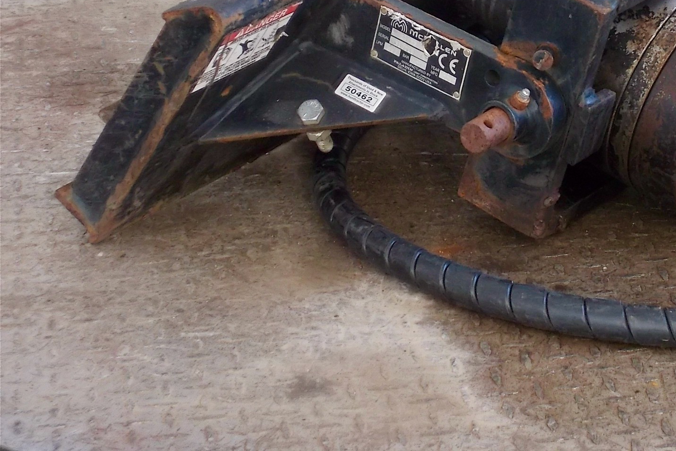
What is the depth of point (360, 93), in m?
2.486
